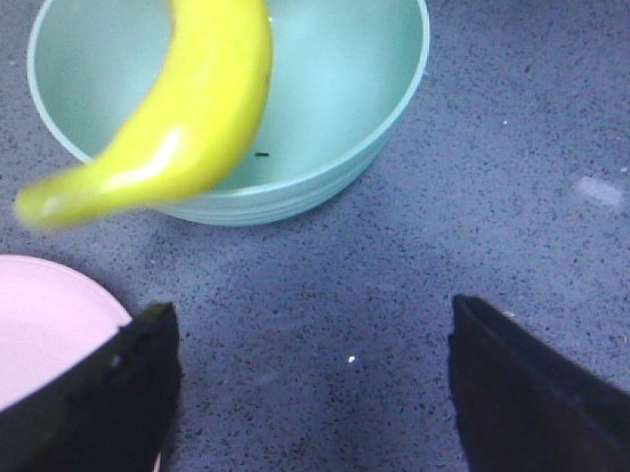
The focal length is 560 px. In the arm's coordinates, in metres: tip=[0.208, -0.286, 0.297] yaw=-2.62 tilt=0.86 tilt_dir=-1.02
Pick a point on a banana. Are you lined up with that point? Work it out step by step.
Banana: at (191, 131)
Where the gripper would land if it went straight down: (306, 454)
Gap right in the picture ≈ -0.040 m
Gap up in the picture ≈ 0.082 m
Picture right, in the arm's axes = (cos(yaw), sin(yaw)) = (cos(-2.62), sin(-2.62)) = (-0.867, -0.498)
Picture up, in the arm's axes = (-sin(yaw), cos(yaw)) = (0.498, -0.867)
Move = gap right × picture right + gap up × picture up = -0.040 × (-0.867, -0.498) + 0.082 × (0.498, -0.867) = (0.076, -0.051) m
Goal = tip + move = (0.208, -0.286) + (0.076, -0.051) = (0.284, -0.337) m
Length of the move = √(0.076² + (-0.051)²) = 0.092 m
Lined up (within 0.02 m)? 0.092 ≥ 0.02, so no
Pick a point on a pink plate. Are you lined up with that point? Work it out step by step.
Pink plate: at (24, 317)
Where the gripper would land if it went straight down: (306, 454)
Gap right in the picture ≈ -0.149 m
Gap up in the picture ≈ 0.062 m
Picture right, in the arm's axes = (cos(yaw), sin(yaw)) = (cos(-2.62), sin(-2.62)) = (-0.867, -0.498)
Picture up, in the arm's axes = (-sin(yaw), cos(yaw)) = (0.498, -0.867)
Move = gap right × picture right + gap up × picture up = -0.149 × (-0.867, -0.498) + 0.062 × (0.498, -0.867) = (0.160, 0.020) m
Goal = tip + move = (0.208, -0.286) + (0.160, 0.020) = (0.368, -0.266) m
Length of the move = √(0.160² + 0.020²) = 0.161 m
Lined up (within 0.02 m)? 0.161 ≥ 0.02, so no
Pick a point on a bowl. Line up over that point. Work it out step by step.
Bowl: at (348, 13)
Where the gripper would land if it went straight down: (306, 454)
Gap right in the picture ≈ 0.019 m
Gap up in the picture ≈ 0.231 m
Picture right, in the arm's axes = (cos(yaw), sin(yaw)) = (cos(-2.62), sin(-2.62)) = (-0.867, -0.498)
Picture up, in the arm's axes = (-sin(yaw), cos(yaw)) = (0.498, -0.867)
Move = gap right × picture right + gap up × picture up = 0.019 × (-0.867, -0.498) + 0.231 × (0.498, -0.867) = (0.099, -0.210) m
Goal = tip + move = (0.208, -0.286) + (0.099, -0.210) = (0.307, -0.496) m
Length of the move = √(0.099² + (-0.210)²) = 0.232 m
Already lined up (within 0.02 m)? 0.232 ≥ 0.02, so no
